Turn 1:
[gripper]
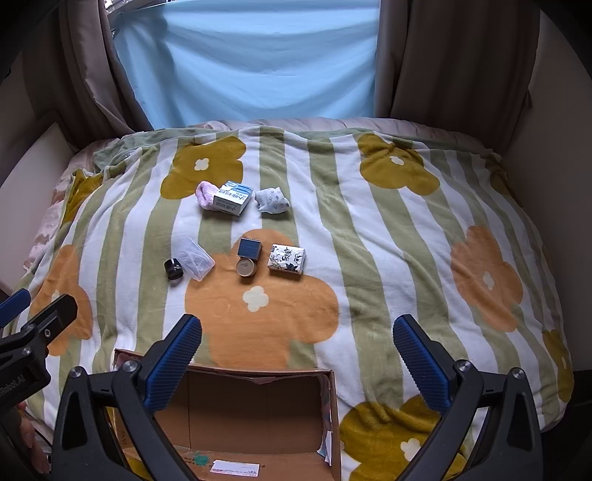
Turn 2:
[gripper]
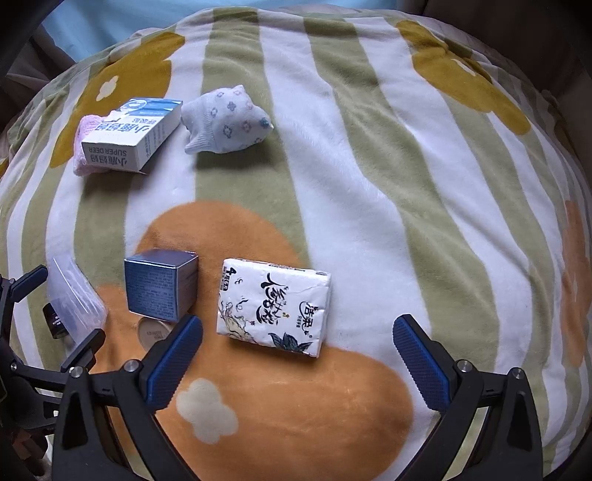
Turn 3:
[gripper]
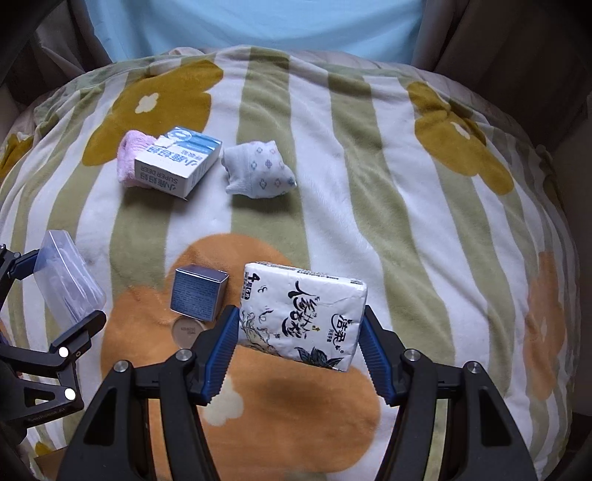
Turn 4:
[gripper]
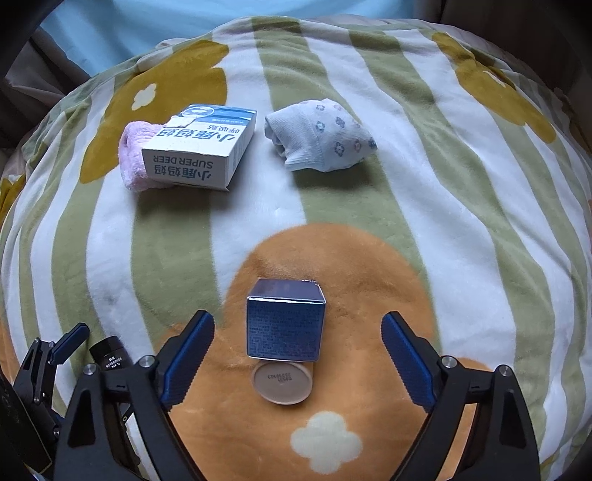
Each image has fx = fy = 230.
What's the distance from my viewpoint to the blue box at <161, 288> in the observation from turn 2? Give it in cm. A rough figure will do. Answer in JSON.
{"result_cm": 11}
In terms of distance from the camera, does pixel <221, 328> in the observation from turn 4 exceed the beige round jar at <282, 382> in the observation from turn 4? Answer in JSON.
{"result": true}
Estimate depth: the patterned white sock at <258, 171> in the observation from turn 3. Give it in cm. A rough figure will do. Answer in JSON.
{"result_cm": 20}
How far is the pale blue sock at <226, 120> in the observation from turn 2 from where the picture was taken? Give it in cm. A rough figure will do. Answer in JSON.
{"result_cm": 13}
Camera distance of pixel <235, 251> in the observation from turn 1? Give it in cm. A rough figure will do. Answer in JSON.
{"result_cm": 44}
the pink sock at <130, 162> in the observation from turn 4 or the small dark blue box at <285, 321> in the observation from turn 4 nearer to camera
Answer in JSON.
{"result": "small dark blue box"}
